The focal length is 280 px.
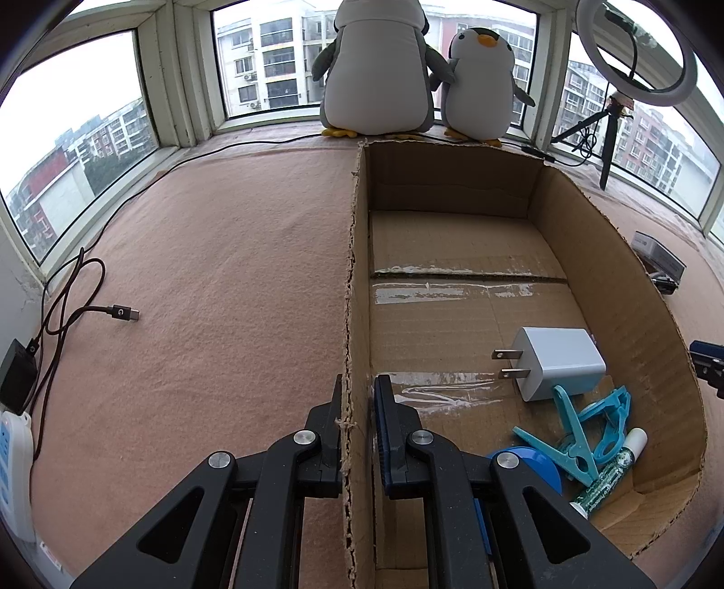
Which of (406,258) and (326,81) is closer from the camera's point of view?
(406,258)

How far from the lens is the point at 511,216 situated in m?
0.223

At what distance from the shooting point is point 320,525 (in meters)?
0.094

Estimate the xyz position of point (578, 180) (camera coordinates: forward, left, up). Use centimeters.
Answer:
(33.9, -37.4, 22.3)

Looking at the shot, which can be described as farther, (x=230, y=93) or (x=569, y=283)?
(x=230, y=93)

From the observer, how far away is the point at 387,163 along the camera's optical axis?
19.6 cm

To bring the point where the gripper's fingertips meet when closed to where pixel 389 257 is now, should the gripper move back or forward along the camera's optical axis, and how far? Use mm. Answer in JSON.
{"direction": "forward", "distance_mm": 57}

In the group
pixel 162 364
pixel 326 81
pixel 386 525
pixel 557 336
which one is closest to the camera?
pixel 386 525

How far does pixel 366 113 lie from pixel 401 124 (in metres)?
0.056

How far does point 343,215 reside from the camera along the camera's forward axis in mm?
228

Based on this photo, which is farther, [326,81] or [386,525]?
[326,81]

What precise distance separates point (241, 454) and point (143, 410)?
0.074 meters

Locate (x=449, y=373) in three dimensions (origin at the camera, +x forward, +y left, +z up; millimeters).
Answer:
(137, -45, -34)

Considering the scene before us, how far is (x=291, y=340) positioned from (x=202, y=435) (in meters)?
0.074

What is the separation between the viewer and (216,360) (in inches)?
5.68

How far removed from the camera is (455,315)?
160 millimetres

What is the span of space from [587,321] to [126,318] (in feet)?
1.122

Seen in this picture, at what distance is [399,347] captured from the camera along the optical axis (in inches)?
5.82

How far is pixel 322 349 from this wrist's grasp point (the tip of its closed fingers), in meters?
0.032

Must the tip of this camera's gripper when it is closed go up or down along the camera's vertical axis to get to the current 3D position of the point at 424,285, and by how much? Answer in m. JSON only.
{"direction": "up", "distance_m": 0.050}

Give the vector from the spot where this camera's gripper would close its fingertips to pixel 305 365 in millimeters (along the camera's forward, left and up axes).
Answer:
(13, 30, 4)

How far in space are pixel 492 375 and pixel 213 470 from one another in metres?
0.133

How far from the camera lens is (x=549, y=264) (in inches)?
7.25

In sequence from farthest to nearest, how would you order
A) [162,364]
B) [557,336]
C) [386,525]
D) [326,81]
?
[326,81] → [162,364] → [557,336] → [386,525]

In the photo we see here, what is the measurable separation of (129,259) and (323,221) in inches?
8.17

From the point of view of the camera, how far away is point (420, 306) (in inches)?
6.45

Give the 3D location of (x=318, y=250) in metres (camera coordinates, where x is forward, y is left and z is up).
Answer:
(0.200, 0.033, 0.042)
